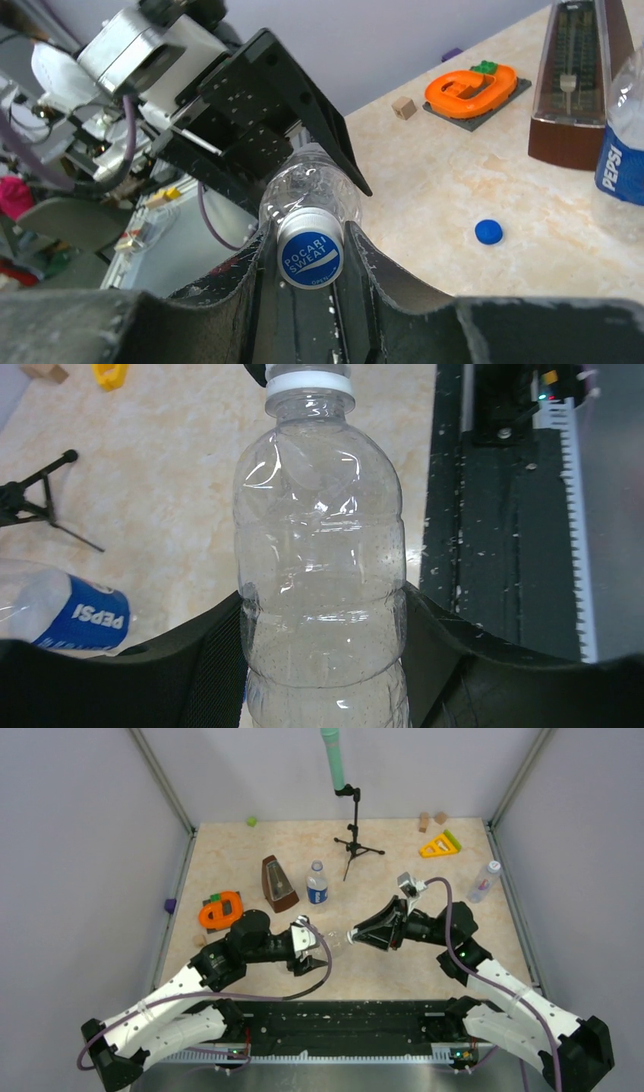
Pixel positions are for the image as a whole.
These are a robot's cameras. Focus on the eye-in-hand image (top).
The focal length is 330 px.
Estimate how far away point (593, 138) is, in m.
0.364
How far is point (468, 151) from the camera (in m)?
0.511
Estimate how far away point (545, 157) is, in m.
0.427
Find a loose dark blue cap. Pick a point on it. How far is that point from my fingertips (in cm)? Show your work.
Where the fingertips would meet: pixel (312, 230), depth: about 14.9 cm
Loose dark blue cap: pixel (488, 232), depth: about 39.5 cm
Ahead = object depth - fingertip depth = 39.5 - 14.9 = 24.6 cm
Right of the fingertips: about 20.5 cm
Down from the fingertips: about 3.7 cm
Distance = sqrt(ahead^2 + right^2 + down^2) = sqrt(24.6^2 + 20.5^2 + 3.7^2) = 32.2 cm
